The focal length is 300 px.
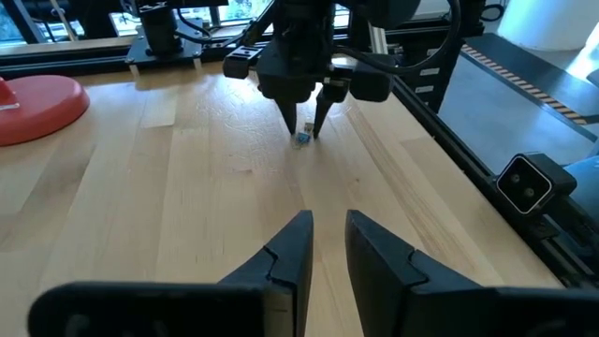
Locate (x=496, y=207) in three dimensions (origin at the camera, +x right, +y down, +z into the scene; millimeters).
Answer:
(201, 37, 311)

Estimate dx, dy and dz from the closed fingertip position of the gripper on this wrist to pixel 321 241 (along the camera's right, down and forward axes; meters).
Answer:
(0.008, 0.046, 0.172)

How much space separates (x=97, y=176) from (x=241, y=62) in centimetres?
21.0

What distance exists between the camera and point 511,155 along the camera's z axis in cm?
153.1

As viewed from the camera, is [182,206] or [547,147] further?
[547,147]

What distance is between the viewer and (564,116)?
1.778 metres

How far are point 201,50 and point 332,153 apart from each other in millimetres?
337

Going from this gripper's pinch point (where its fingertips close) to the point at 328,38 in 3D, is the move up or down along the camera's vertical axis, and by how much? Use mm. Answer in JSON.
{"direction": "up", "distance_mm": 149}

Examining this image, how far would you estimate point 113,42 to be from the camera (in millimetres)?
587

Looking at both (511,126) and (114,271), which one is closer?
(114,271)

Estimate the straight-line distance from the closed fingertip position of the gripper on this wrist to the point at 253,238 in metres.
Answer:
0.188

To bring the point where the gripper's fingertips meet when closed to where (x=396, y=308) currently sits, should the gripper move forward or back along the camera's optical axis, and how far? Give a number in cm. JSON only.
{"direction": "back", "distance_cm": 4.7}

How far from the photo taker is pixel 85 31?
761 mm

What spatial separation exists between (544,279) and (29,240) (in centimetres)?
46.3

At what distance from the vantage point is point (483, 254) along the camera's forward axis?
0.895 ft

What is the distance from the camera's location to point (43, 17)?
5.551 feet

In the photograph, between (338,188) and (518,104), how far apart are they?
6.890 feet

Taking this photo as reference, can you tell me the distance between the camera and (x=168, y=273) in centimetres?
25.8

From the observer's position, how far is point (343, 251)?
274 millimetres

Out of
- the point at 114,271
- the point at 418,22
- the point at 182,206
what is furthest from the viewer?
the point at 418,22

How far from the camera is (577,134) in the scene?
1665 millimetres

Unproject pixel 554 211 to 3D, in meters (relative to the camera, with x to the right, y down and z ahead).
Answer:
(0.224, 0.035, 0.266)

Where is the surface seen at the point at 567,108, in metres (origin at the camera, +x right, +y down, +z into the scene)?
(1.642, -0.390, 1.854)

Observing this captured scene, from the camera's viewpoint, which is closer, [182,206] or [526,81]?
[182,206]

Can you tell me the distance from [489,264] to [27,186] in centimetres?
47.7

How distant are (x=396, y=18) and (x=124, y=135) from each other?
1.171ft

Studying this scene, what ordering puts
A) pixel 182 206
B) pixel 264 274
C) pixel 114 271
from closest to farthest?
pixel 264 274 → pixel 114 271 → pixel 182 206
